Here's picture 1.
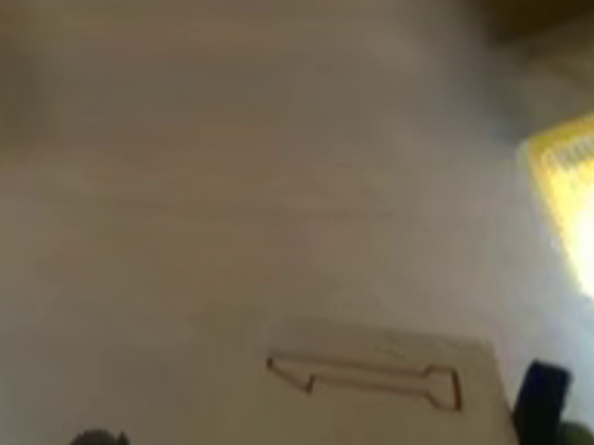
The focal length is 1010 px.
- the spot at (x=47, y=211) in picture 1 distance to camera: 0.192 meters.
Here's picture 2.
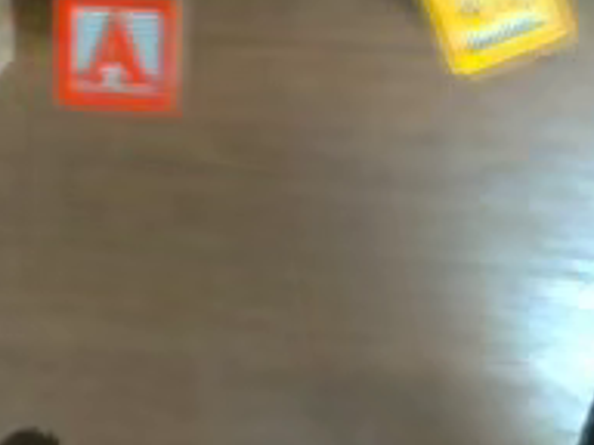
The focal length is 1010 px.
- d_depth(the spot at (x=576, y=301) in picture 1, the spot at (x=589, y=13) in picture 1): 0.033 meters.
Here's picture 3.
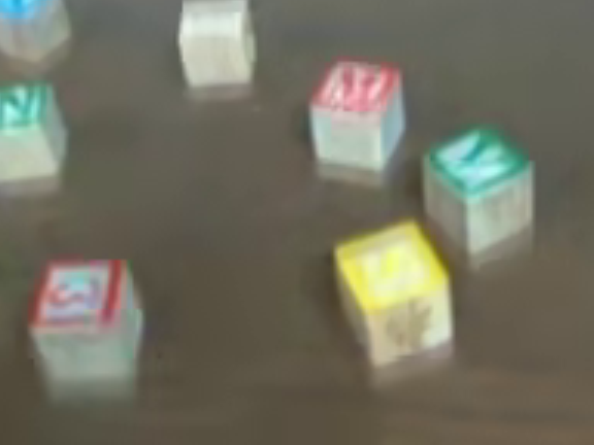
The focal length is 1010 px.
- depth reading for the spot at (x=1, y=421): 0.357 meters.
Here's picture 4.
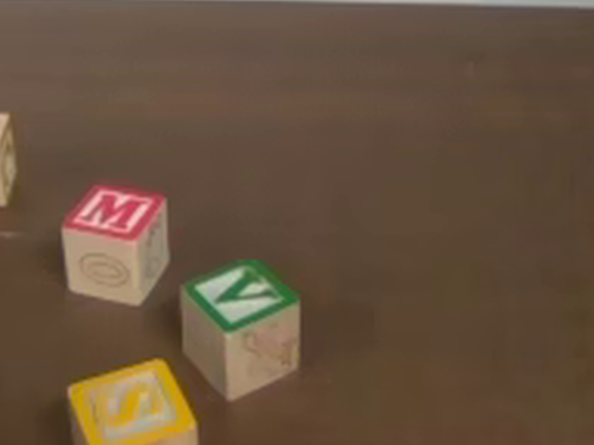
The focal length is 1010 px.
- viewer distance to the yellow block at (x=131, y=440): 0.291 meters.
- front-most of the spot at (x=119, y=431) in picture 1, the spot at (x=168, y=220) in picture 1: The spot at (x=168, y=220) in picture 1.
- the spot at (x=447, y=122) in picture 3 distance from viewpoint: 0.438 meters.
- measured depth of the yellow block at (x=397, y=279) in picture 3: 0.341 meters.
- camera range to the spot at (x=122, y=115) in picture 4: 0.498 meters.
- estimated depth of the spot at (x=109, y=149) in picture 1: 0.184 meters.
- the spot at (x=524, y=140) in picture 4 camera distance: 0.487 meters.
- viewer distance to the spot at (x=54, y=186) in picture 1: 0.188 meters.
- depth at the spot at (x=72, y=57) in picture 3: 0.512 meters.
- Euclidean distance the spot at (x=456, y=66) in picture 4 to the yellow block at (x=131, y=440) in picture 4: 0.325 meters.
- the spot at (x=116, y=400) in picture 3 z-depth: 0.357 meters.
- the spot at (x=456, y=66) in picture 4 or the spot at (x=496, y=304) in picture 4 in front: The spot at (x=496, y=304) in picture 4.
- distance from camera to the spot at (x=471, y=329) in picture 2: 0.331 meters.
